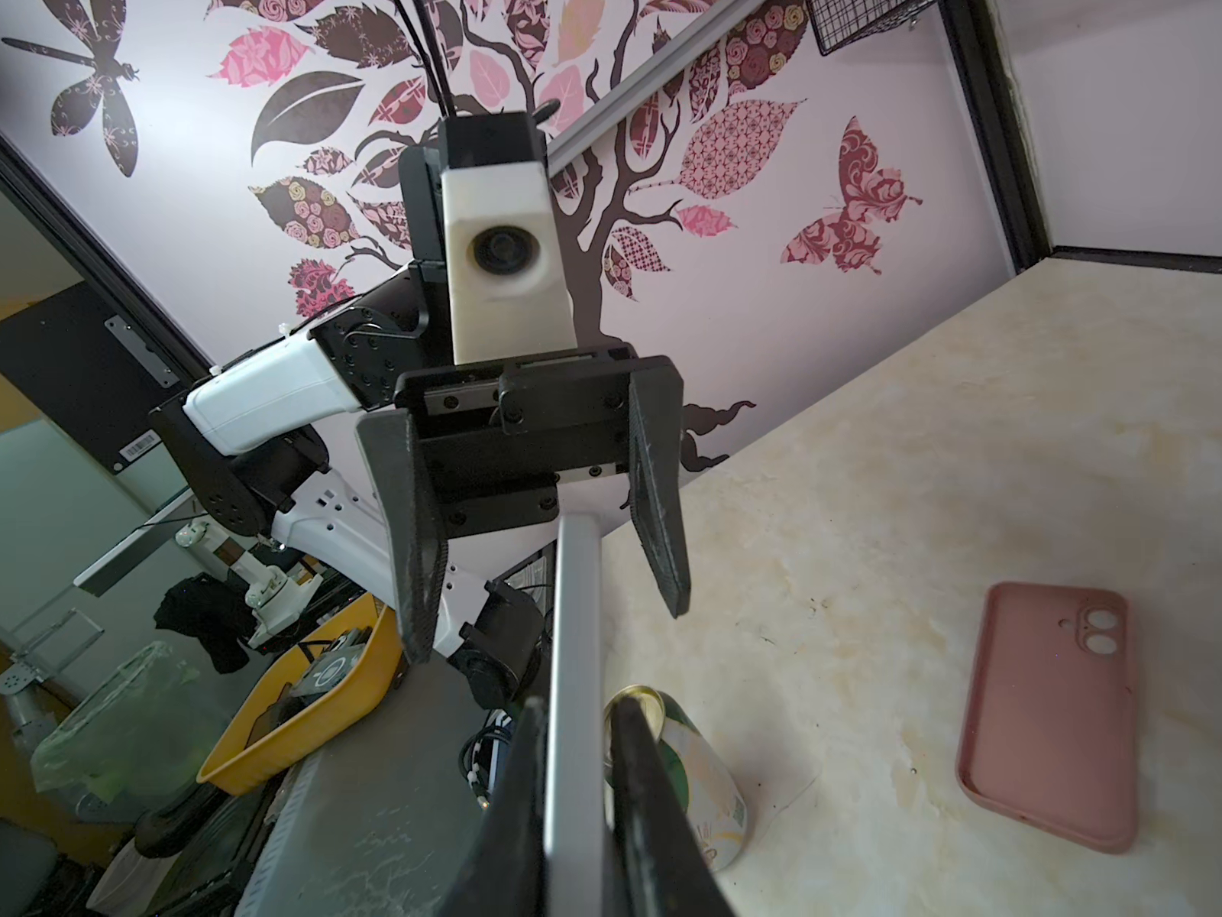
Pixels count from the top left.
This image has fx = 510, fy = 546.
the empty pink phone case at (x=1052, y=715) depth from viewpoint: 31.1 centimeters.
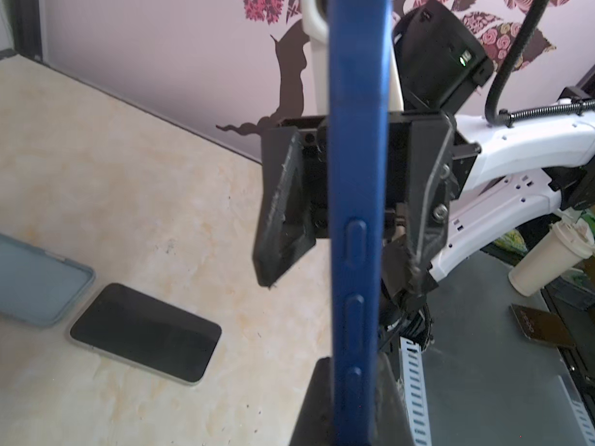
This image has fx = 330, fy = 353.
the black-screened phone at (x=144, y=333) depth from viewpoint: 37.8 centimeters.
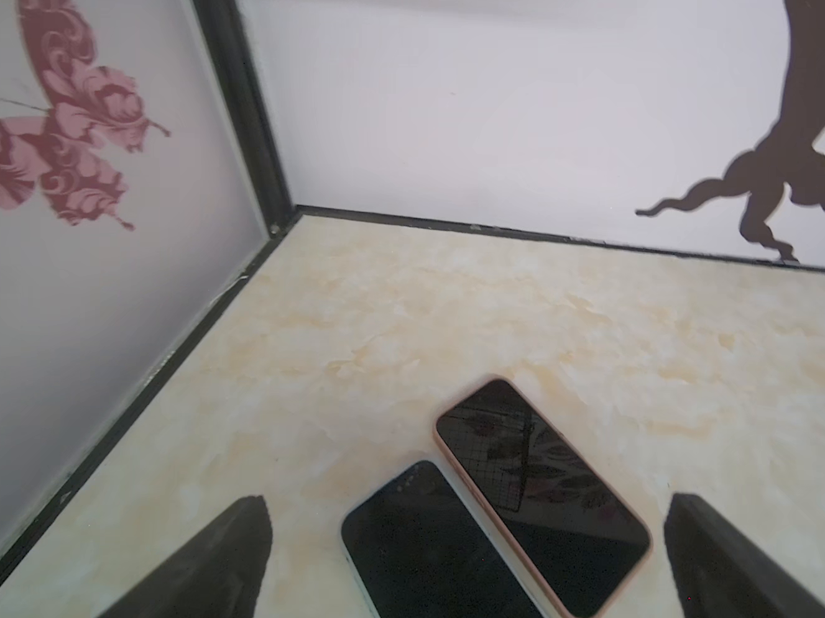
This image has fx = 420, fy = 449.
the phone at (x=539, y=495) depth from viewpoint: 27.0 centimeters.
